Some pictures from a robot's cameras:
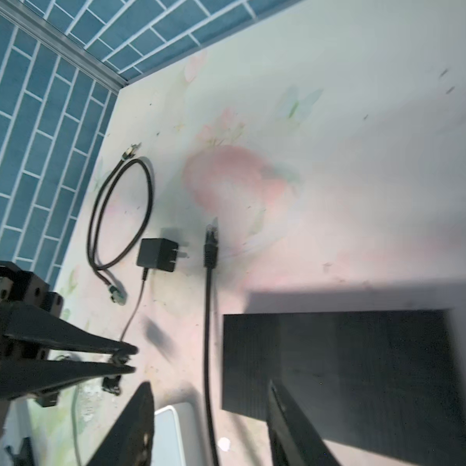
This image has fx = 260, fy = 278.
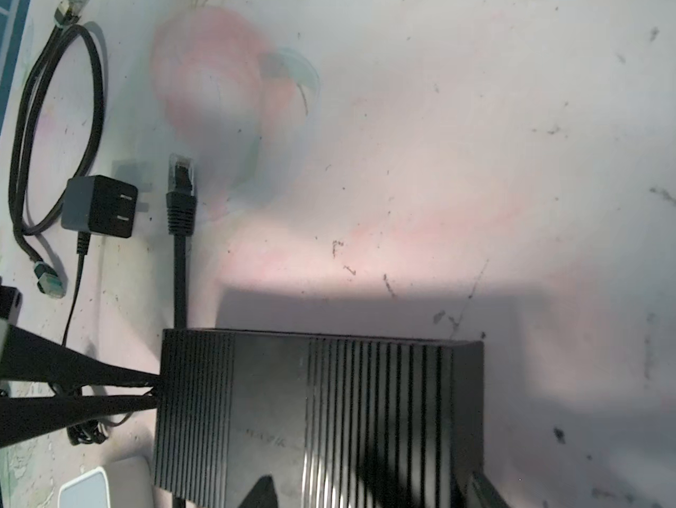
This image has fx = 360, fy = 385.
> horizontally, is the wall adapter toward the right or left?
left
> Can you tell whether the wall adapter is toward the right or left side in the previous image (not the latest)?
left
